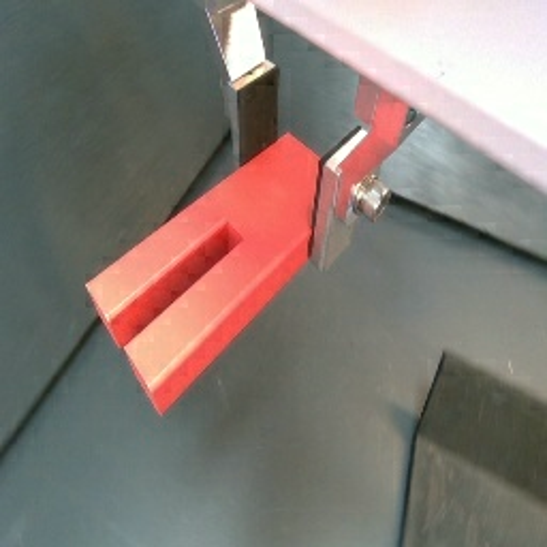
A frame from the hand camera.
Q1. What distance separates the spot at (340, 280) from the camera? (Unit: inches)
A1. Looking through the camera, the spot at (340, 280) is about 10.0 in away.

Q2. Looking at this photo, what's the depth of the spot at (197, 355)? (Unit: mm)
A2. The spot at (197, 355) is at a depth of 114 mm.

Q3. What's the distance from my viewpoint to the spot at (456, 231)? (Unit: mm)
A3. The depth of the spot at (456, 231) is 283 mm.

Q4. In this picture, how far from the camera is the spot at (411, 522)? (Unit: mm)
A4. Along the camera's viewing axis, the spot at (411, 522) is 173 mm out.

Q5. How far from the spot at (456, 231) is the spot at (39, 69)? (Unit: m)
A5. The spot at (456, 231) lies at a distance from the spot at (39, 69) of about 0.320 m.

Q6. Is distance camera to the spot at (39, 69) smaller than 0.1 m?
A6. No.

